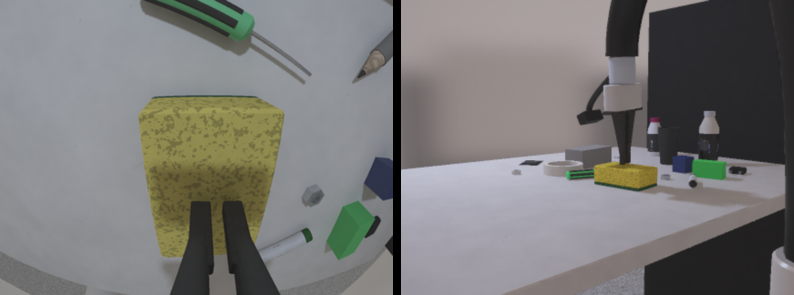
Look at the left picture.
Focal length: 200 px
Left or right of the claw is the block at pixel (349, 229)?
right

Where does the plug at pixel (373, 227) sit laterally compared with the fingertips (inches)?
right by 10.8 in

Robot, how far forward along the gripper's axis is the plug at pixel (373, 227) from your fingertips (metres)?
0.053 m

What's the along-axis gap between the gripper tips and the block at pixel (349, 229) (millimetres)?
33 mm

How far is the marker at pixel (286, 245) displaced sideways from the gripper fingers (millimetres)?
right by 90 mm

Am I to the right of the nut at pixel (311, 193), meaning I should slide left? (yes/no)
no

